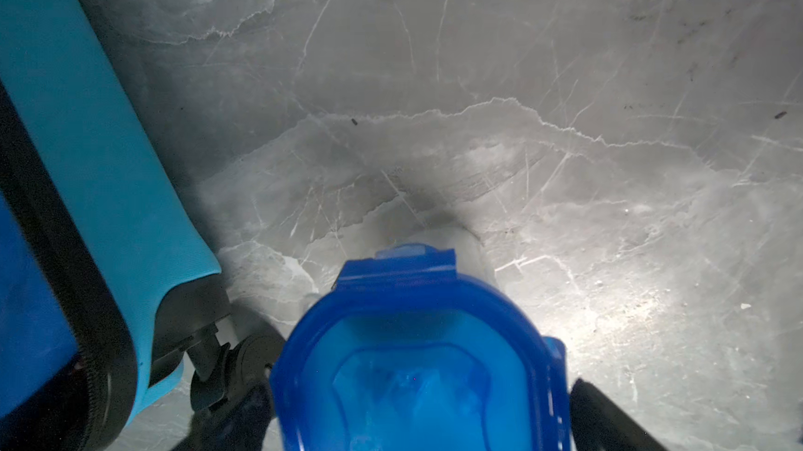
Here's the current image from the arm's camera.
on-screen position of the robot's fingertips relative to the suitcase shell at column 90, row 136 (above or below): Below.
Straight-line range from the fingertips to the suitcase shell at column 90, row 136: 227 mm.
